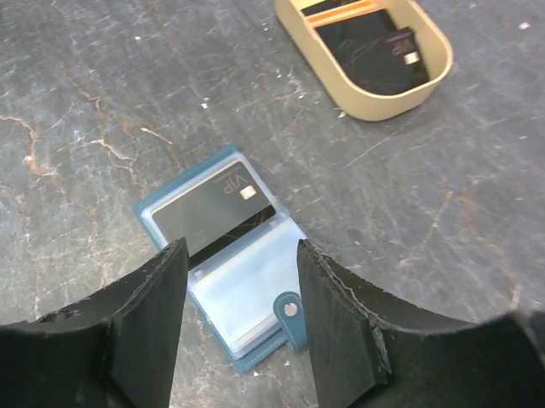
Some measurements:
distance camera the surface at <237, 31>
14.8 inches
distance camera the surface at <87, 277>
11.1 inches
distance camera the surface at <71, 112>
13.1 inches
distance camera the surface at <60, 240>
11.4 inches
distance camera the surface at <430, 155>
13.3 inches
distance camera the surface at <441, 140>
13.5 inches
